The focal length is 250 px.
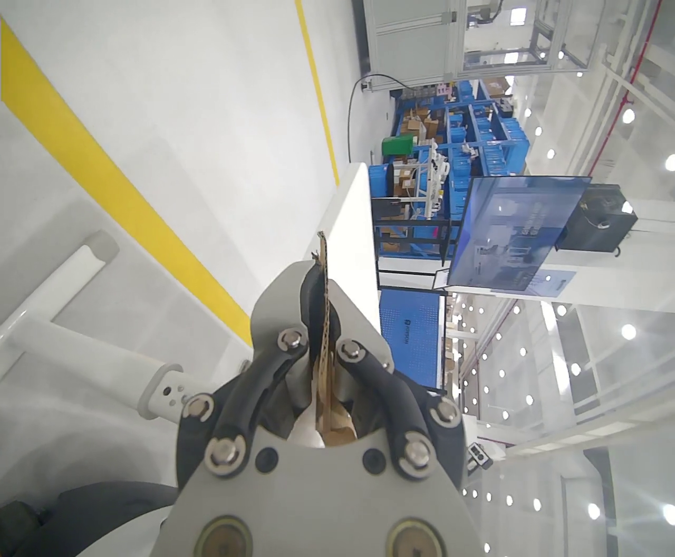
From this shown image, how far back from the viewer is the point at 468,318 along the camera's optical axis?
5805 millimetres

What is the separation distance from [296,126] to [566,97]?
6099 millimetres

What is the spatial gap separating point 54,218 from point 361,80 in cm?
300.9

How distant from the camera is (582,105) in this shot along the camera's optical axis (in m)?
3.974

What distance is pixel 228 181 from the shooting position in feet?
3.109

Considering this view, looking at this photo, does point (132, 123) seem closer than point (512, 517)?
Yes

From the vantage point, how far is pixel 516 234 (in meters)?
2.133

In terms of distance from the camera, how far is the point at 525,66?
92.70 inches

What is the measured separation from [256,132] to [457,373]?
22.763 ft

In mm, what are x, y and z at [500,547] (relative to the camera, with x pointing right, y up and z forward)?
(3604, -5350, 4520)

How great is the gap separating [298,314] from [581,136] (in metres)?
6.627

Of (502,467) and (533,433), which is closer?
(533,433)

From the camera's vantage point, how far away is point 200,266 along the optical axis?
85.6 centimetres

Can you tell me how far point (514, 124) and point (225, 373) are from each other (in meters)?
4.896

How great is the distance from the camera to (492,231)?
2199 millimetres

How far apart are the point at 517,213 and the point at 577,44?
2.716 m

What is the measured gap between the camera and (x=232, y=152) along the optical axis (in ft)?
3.133

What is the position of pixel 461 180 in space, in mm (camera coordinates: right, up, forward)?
(1845, 1369, 3303)

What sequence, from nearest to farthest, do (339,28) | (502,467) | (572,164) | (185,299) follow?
(185,299)
(339,28)
(572,164)
(502,467)

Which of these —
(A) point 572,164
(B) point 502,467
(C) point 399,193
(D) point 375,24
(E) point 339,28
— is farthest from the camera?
(B) point 502,467

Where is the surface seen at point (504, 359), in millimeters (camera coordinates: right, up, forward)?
(4331, -1832, 5837)

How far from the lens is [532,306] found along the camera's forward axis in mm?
5409

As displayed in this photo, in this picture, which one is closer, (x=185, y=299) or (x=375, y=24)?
(x=185, y=299)
